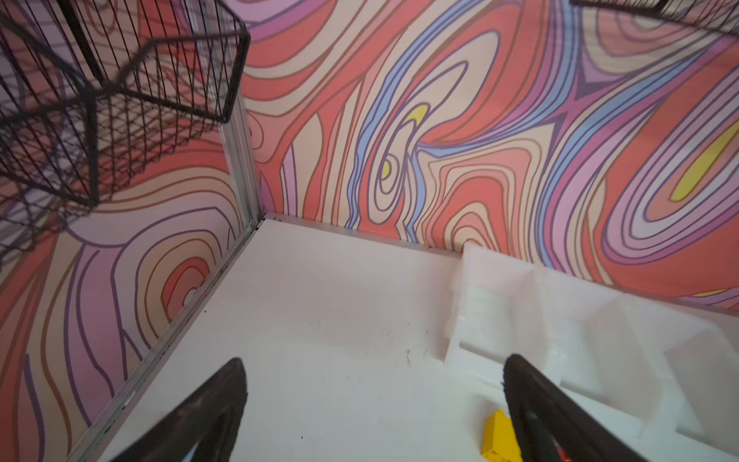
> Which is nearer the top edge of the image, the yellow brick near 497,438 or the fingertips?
the fingertips
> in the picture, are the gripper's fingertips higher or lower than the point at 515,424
higher
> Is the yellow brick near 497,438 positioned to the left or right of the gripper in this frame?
right
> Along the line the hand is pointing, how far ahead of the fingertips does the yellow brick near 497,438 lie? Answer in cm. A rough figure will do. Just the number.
9
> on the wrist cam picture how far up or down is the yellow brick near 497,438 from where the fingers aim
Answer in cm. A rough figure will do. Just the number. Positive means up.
-24
